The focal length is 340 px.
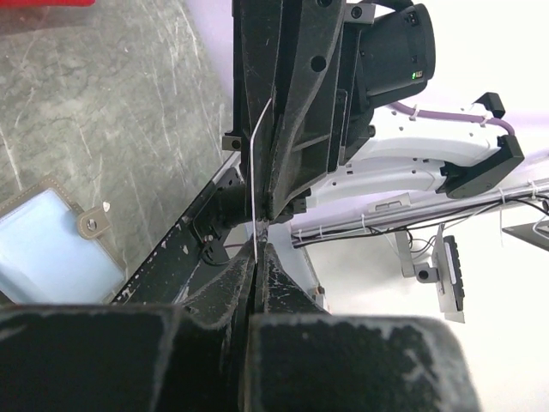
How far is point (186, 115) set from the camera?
0.53 m

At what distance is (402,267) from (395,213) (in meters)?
0.16

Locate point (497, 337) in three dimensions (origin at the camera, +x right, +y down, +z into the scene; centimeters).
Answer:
(62.0, 35.8, 91.9)

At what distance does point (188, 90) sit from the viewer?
0.55 meters

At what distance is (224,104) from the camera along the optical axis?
67.1cm

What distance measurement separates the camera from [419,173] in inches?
17.50

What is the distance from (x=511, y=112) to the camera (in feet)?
2.26

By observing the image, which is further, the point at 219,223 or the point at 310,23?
the point at 219,223

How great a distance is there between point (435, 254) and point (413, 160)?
1.497 feet

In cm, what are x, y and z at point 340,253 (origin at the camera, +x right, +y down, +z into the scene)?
(21.4, 14.5, 107.1)

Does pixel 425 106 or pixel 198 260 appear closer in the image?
pixel 425 106

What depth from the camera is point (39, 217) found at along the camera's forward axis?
241 millimetres

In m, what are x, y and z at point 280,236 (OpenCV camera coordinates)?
(0.015, 0.067, 0.795)

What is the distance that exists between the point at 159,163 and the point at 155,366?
431 mm

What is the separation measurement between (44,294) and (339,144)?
23.6 centimetres

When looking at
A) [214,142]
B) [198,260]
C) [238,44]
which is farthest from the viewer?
[214,142]

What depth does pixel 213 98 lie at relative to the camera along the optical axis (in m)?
0.63

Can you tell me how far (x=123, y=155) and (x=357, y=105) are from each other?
0.26 m

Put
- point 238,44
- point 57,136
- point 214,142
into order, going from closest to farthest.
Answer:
point 238,44 → point 57,136 → point 214,142

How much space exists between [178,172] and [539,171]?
72.9 centimetres

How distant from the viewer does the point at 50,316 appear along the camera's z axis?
0.110 feet

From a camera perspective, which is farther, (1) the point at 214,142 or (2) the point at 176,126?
(1) the point at 214,142

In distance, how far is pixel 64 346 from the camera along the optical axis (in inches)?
1.24
